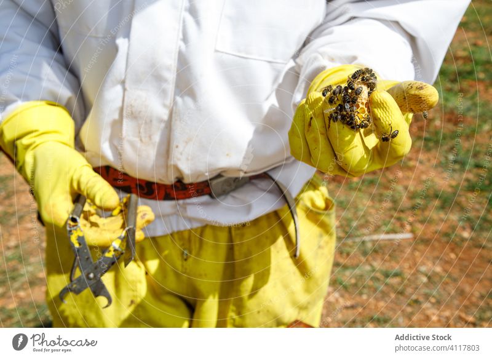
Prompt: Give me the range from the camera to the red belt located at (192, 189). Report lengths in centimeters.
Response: 103.9

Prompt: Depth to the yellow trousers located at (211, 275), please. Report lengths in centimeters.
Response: 106.5

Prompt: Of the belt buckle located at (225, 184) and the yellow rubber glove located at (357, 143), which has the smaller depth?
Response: yellow rubber glove

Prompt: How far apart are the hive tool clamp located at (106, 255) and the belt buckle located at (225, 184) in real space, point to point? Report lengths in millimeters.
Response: 191

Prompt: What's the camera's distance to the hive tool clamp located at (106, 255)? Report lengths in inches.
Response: 39.3

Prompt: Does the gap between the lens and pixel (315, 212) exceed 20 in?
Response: Yes

